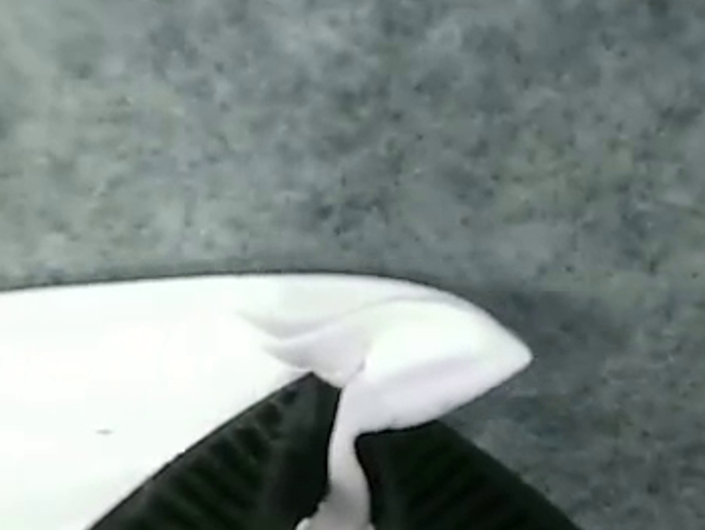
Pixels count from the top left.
the white shirt located at column 31, row 414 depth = 11.9 cm
pixel column 587, row 442 depth from viewpoint = 11.9 cm
pixel column 334, row 448 z distance from camera = 11.8 cm
depth of pixel column 597, row 159 = 10.2 cm
camera range to pixel column 5, row 231 = 11.0 cm
